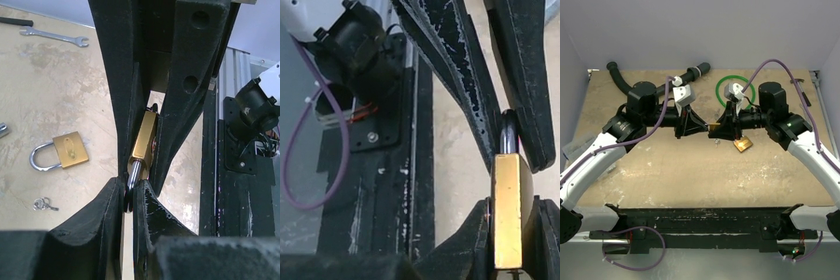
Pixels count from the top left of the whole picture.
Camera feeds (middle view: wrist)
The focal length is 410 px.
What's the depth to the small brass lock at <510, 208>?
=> Approx. 4.1 inches
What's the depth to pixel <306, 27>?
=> Approx. 18.6 inches
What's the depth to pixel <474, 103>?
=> Approx. 4.8 inches
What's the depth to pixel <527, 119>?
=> Approx. 4.7 inches
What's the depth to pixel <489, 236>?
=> Approx. 4.1 inches
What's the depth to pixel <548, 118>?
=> Approx. 4.8 inches
